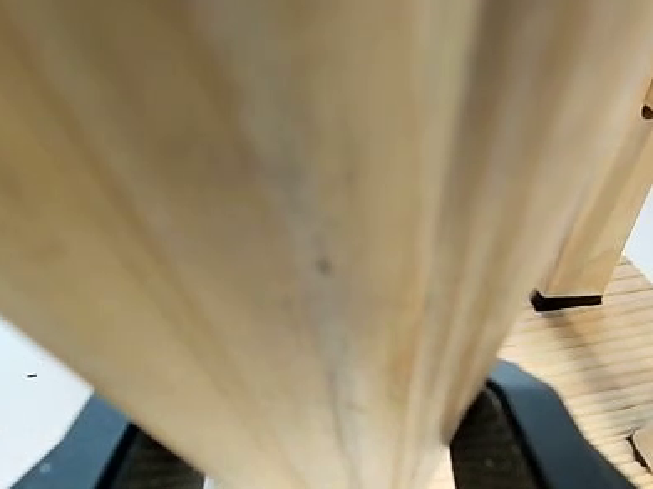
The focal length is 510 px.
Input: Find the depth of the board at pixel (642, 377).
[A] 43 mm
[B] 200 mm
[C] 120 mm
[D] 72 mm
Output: B
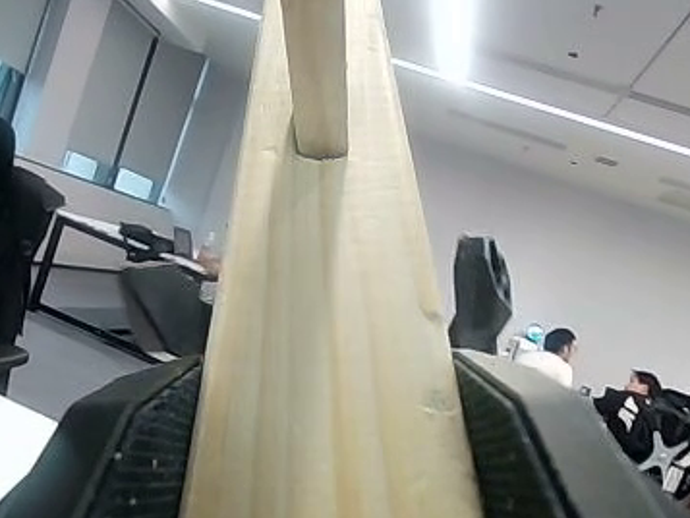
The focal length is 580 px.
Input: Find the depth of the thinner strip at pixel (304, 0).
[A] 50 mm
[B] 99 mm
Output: B
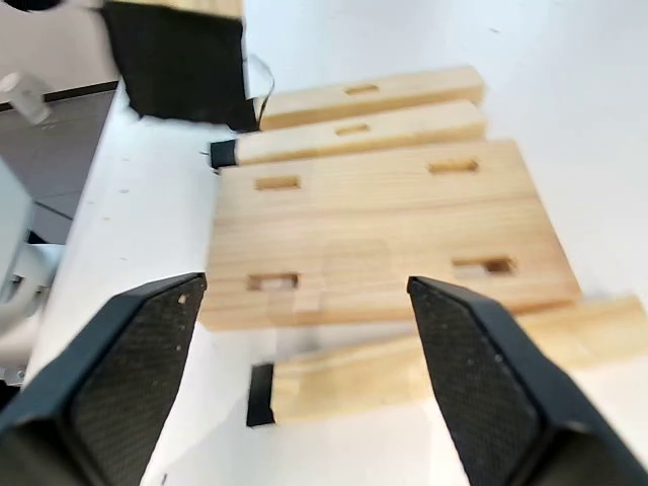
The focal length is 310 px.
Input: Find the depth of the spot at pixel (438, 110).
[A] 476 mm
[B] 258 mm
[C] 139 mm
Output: B
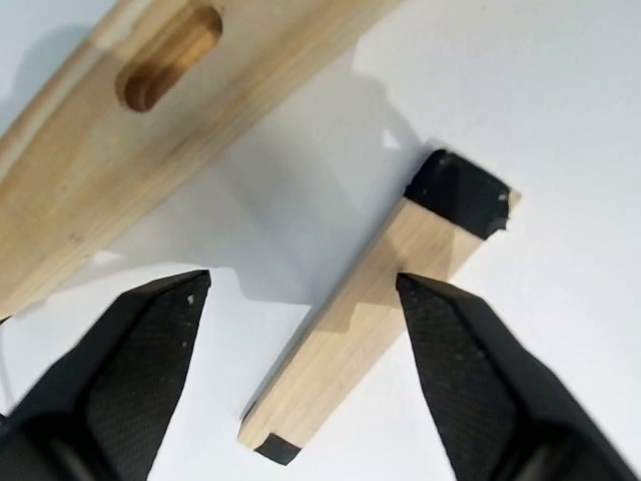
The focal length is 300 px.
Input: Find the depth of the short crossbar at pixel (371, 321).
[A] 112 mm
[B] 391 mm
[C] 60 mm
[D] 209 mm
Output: A
